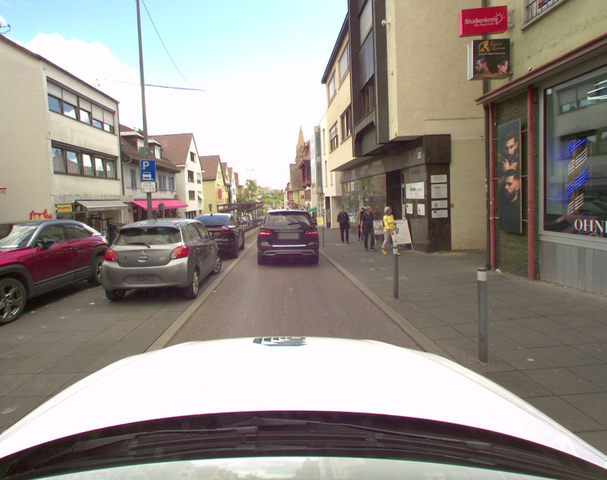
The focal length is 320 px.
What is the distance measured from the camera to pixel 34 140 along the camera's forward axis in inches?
624

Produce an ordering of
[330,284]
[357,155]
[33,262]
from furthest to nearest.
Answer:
[357,155], [330,284], [33,262]

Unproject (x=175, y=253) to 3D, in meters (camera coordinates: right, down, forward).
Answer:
(-2.28, 0.23, 5.58)

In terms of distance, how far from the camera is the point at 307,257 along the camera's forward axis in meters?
10.3

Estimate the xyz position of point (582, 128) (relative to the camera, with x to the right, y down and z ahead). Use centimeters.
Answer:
(575, -231, 711)

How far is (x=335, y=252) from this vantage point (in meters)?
12.7

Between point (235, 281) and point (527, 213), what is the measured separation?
234 inches

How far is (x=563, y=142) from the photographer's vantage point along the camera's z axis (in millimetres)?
6073

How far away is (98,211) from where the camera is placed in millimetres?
21081

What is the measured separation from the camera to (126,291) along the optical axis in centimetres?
573

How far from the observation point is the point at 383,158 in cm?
1379

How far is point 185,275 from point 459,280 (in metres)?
5.29

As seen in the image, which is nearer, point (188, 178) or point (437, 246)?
point (437, 246)

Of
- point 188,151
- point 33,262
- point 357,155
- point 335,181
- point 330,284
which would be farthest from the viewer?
point 188,151

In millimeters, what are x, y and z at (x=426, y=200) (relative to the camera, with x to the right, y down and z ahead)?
(3810, -1253, 10471)

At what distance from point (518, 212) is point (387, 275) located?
281 cm

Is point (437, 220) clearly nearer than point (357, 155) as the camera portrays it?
Yes

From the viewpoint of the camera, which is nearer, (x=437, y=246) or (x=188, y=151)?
(x=437, y=246)

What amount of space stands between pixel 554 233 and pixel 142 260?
277 inches

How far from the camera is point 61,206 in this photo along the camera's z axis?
54.5ft

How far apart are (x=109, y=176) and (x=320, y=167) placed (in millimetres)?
20138

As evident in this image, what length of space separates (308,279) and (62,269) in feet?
16.6

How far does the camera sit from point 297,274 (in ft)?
27.5
